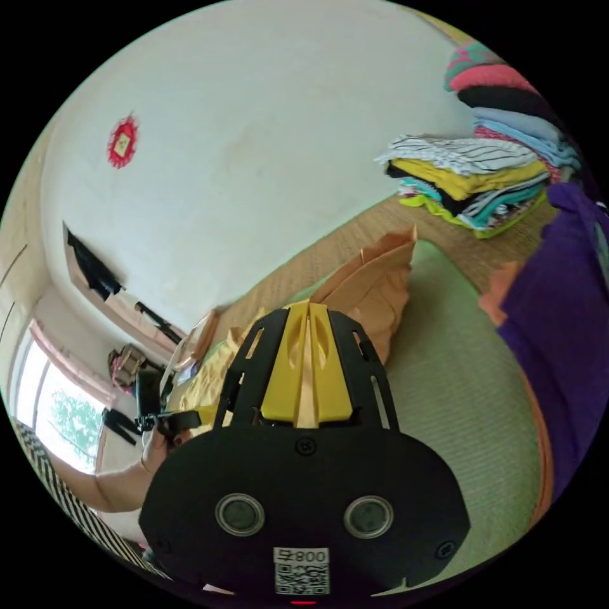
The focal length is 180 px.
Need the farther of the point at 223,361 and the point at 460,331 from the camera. The point at 223,361
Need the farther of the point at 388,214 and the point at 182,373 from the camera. The point at 182,373
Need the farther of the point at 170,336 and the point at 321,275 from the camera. The point at 170,336
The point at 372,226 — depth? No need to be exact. 21 inches
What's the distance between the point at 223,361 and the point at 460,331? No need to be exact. 28 inches
